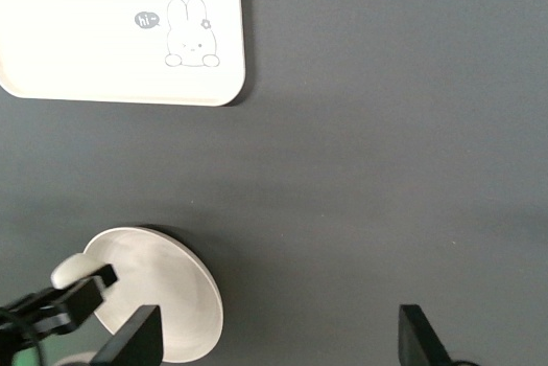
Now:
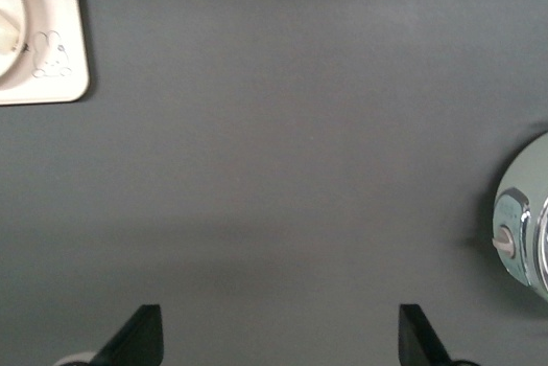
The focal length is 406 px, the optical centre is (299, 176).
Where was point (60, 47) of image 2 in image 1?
[205, 23]
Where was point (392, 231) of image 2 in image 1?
out of view
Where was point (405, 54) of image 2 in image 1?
out of view
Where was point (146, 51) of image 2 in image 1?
[340, 37]
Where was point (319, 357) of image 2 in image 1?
out of view
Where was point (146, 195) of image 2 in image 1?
[312, 241]
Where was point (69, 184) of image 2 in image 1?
[207, 213]
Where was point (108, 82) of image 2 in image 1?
[273, 80]
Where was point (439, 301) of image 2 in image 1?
out of view
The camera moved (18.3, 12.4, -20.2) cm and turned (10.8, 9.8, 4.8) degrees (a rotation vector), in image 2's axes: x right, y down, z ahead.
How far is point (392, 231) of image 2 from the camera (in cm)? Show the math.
In image 1: out of view, so can't triangulate
Estimated depth ≈ 59.8 cm
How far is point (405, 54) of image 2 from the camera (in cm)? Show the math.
In image 1: out of view, so can't triangulate
Estimated depth ≈ 54.6 cm
